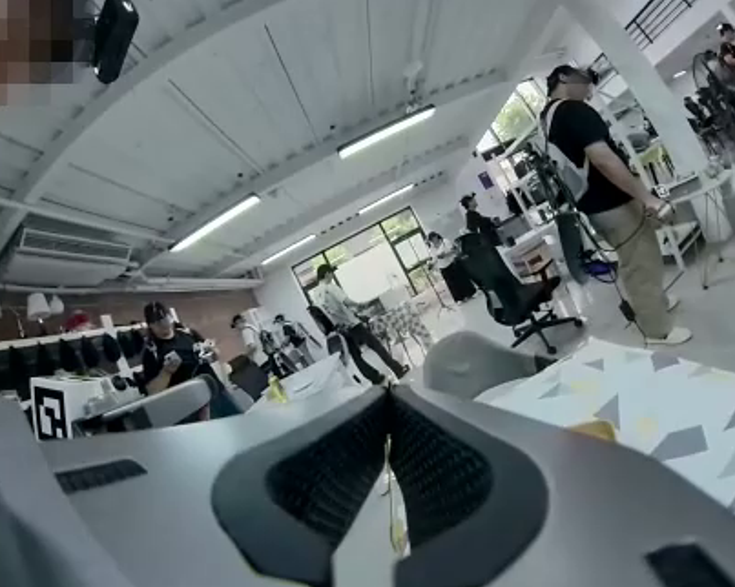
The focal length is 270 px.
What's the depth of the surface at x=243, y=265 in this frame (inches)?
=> Its depth is about 188.8 inches.
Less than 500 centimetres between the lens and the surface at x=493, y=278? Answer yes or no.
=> Yes
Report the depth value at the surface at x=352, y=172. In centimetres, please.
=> The surface at x=352, y=172 sits about 396.1 centimetres away.
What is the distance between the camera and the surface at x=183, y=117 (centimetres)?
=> 168.3 centimetres, roughly.
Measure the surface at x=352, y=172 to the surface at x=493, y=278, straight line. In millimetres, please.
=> My estimate is 2915 millimetres.
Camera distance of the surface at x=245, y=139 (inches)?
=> It's 90.7 inches away.
